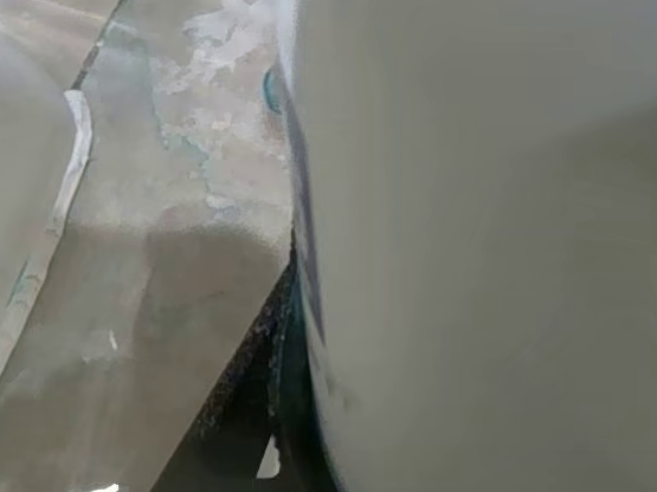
From the lens, the surface at (255,54) is about 27.9 centimeters away.
The estimated depth of the surface at (70,427) from the camera is 23.6 centimeters.
The direct distance between the surface at (25,207) and the surface at (39,393) works out to 5.7 centimeters.
The surface at (173,279) lies at a distance from the surface at (255,54) of about 8.5 centimeters.
The vector from the surface at (24,86) to the surface at (70,427) has a length of 10.2 centimeters.
From the viewpoint of this photo, the surface at (39,393) is 24.0 centimeters away.
